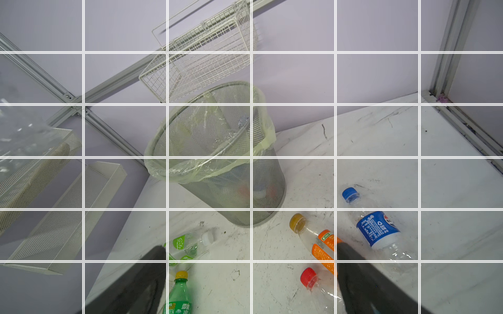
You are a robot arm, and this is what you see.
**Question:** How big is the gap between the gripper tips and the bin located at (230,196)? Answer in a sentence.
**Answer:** The gap between the jaw tips and the bin located at (230,196) is about 27.1 cm.

